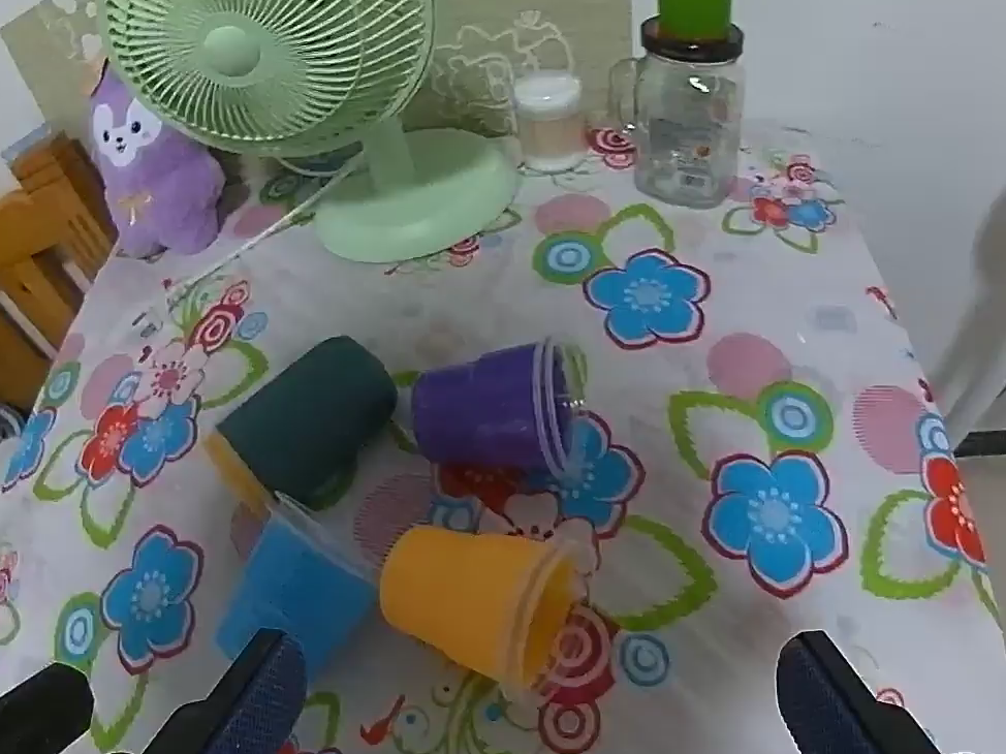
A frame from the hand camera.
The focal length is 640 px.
- Pulling a string tight with the green fan as the anchor and the orange cup @ <491, 603> as the far end, which way does it stretch in the image, right or left?
(A) right
(B) left
- A
- If the green fan tows the orange cup @ <491, 603> behind it, which way is the pair heading in the image, left or right?
(A) right
(B) left
- B
